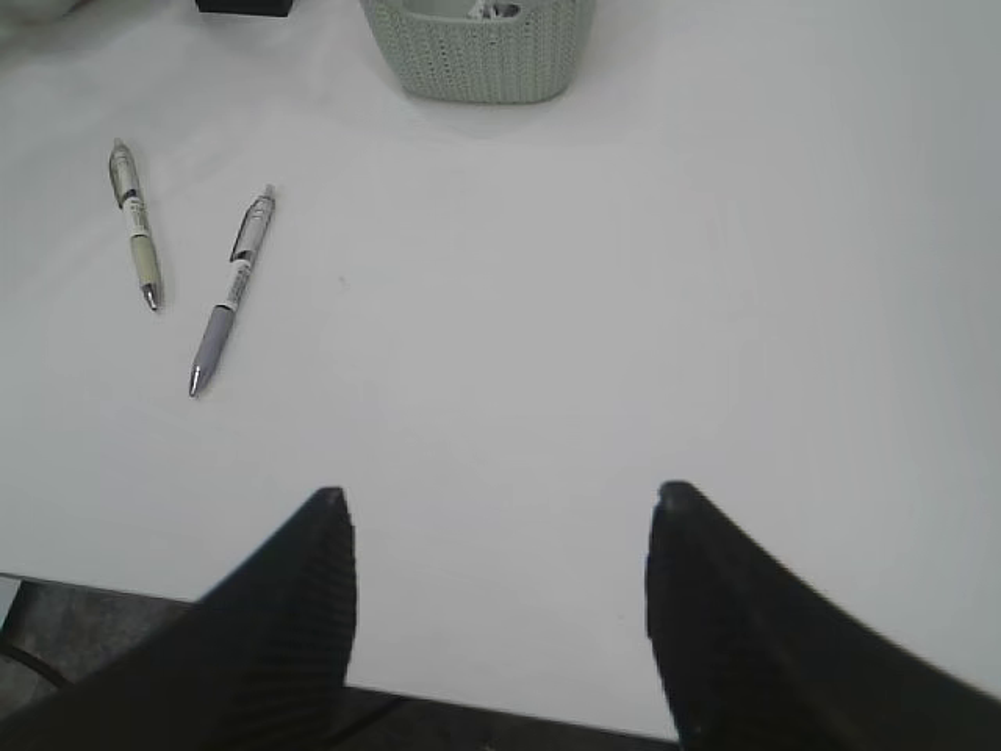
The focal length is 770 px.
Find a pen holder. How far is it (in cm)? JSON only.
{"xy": [516, 58], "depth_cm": 47.9}
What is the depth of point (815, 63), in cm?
52.3
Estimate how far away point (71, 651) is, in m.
1.099
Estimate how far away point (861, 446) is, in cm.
38.8
